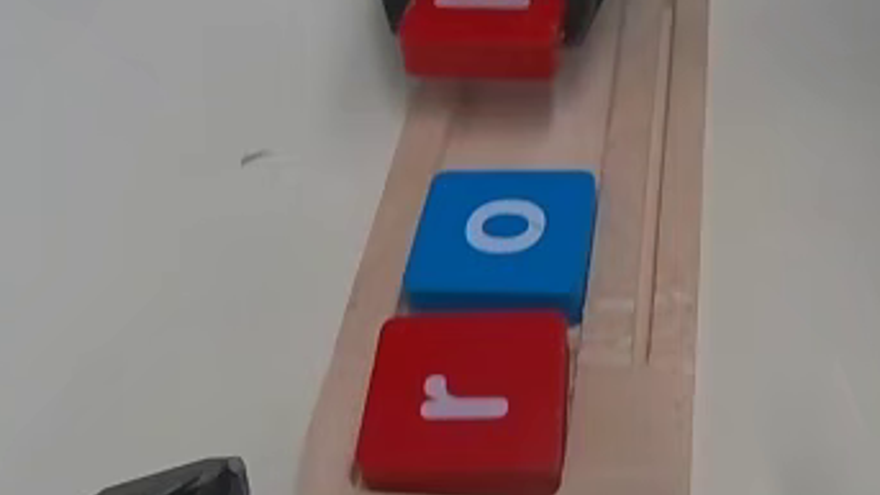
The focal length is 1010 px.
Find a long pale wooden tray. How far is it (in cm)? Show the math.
Pixel: (624, 111)
Edge pixels: (372, 230), (698, 243)
Apparent size = sqrt((698 - 372)**2 + (243 - 230)**2) = 326 px
True size ~ 5.7 cm
Depth = focal length * true size / apparent size = 1010 * 5.7 / 326 = 17.7 cm
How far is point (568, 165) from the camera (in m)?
0.186
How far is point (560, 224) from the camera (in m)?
0.163
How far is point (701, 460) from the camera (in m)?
0.152
